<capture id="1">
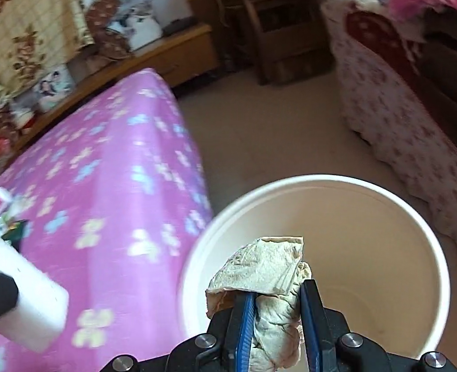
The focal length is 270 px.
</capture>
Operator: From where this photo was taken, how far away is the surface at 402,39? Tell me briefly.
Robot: It's about 39 cm away.
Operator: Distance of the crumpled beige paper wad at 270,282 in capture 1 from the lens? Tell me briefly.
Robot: It's roughly 10 cm from the lens.
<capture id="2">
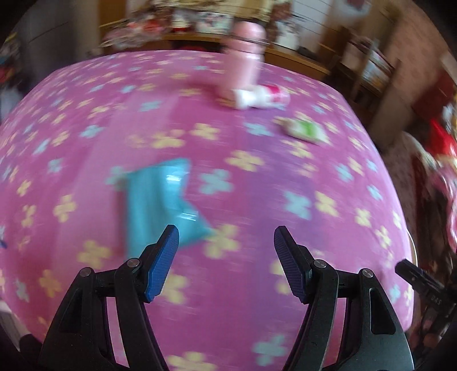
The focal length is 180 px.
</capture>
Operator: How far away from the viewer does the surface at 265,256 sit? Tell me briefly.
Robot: I'd estimate 18 cm.
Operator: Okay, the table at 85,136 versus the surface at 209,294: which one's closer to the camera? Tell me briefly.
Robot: Should be the surface at 209,294.
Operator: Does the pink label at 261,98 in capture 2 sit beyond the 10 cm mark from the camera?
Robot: yes
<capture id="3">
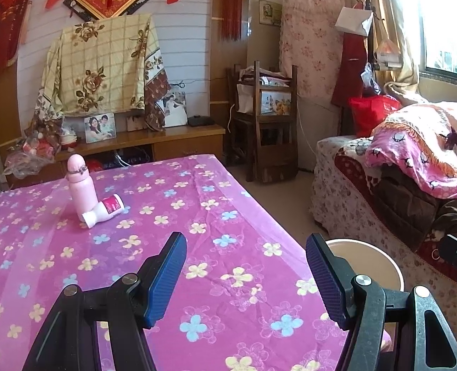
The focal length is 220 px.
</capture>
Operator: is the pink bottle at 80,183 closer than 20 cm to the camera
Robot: no
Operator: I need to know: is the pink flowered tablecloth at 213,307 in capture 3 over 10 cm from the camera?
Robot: yes
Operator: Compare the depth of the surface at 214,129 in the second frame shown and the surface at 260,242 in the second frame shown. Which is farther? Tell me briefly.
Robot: The farther one is the surface at 214,129 in the second frame shown.
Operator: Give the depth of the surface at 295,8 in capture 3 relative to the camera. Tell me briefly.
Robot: It's about 133 cm away.
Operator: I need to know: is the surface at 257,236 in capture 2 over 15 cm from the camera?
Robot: yes
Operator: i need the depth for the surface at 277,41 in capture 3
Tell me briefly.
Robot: Maybe 178 cm.
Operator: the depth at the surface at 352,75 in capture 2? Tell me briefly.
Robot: The surface at 352,75 in capture 2 sits about 90 cm away.
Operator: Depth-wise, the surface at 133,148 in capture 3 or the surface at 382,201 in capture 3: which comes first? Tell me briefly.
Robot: The surface at 382,201 in capture 3.
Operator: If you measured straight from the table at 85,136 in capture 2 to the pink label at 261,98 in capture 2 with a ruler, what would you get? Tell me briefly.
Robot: Straight line: 33 cm.
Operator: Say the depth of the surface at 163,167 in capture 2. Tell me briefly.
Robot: About 19 cm from the camera.
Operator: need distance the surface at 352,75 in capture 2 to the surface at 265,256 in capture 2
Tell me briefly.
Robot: Roughly 152 cm.
